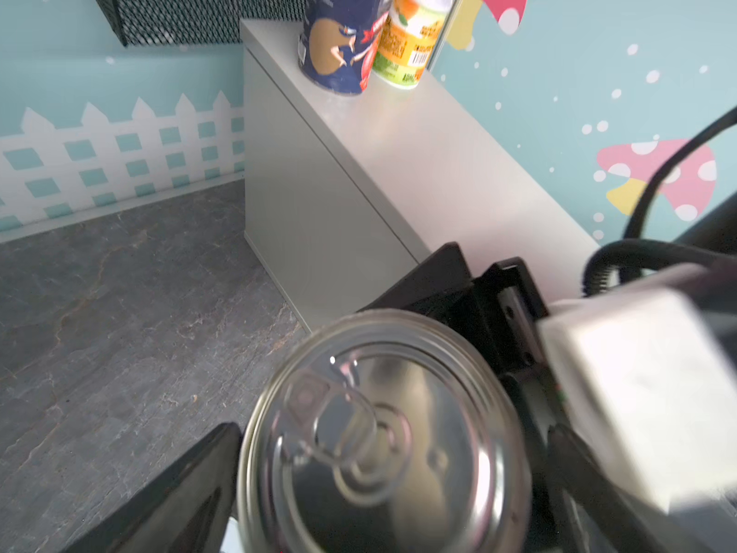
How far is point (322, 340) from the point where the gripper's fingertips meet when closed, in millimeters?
37

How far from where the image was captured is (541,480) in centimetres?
10.8

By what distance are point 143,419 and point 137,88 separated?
439 mm

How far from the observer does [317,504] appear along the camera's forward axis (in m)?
0.095

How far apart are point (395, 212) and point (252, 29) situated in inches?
9.50

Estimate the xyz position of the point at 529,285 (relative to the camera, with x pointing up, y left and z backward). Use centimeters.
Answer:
(-0.4, -7.1, -12.9)

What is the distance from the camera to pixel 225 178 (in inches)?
26.32

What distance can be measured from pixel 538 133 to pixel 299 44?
0.585 meters

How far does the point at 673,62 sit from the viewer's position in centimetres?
46.5

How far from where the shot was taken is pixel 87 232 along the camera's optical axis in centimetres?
52.5

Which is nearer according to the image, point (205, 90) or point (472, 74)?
point (205, 90)

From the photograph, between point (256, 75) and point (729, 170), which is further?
point (729, 170)

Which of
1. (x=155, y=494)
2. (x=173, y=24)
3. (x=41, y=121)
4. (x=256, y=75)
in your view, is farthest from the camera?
(x=41, y=121)

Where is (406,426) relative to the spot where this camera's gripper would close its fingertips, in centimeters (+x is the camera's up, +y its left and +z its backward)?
(0.4, -0.6, -0.2)

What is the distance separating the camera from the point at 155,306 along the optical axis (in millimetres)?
501

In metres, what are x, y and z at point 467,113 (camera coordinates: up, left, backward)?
(0.195, -0.128, -0.382)

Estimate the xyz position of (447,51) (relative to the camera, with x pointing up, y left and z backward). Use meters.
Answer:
(0.524, -0.200, -0.742)

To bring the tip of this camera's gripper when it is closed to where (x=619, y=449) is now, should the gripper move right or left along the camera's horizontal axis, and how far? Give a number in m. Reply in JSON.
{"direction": "right", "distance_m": 0.036}

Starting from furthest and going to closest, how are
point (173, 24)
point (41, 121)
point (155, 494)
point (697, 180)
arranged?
1. point (697, 180)
2. point (41, 121)
3. point (173, 24)
4. point (155, 494)

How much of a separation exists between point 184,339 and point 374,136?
404mm

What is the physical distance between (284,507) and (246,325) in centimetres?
46.6

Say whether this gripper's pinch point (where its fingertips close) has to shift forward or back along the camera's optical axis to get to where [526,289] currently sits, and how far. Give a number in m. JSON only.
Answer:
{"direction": "forward", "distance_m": 0.033}

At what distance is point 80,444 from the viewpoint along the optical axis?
404mm

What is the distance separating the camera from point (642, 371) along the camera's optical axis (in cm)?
4.9

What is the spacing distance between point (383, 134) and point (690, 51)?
563 millimetres

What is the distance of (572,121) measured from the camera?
60.3 cm

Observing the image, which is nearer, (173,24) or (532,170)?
(173,24)
